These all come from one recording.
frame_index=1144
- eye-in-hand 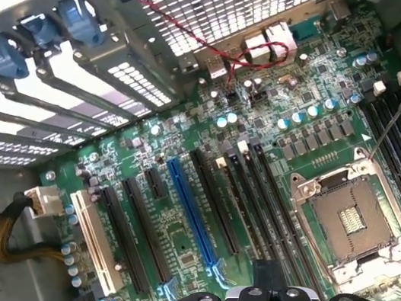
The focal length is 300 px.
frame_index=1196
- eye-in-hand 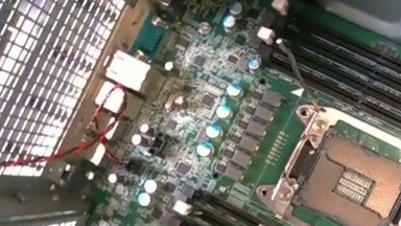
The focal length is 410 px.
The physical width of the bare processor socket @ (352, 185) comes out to 6.0 cm.
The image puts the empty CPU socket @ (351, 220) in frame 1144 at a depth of 24.0 cm.
